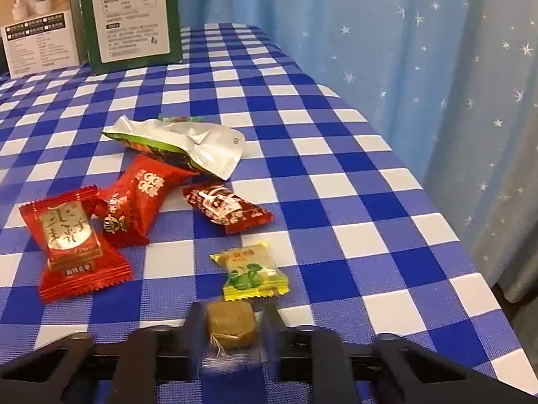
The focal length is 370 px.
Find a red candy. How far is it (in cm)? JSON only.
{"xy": [237, 215], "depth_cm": 21.4}
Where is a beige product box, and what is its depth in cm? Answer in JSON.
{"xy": [37, 1], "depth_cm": 43.3}
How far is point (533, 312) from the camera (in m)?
0.846
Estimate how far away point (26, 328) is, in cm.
17.1
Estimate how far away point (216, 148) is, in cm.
27.1
